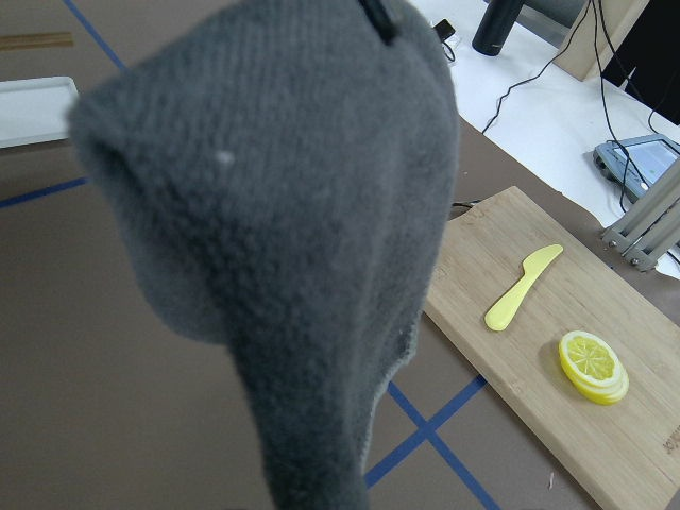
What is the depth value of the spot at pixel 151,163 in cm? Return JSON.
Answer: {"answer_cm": 8.8}
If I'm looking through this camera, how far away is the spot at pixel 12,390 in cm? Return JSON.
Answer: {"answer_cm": 36.3}
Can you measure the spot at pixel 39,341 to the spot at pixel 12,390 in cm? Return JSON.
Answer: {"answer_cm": 4.2}
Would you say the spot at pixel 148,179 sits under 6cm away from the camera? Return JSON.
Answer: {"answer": false}
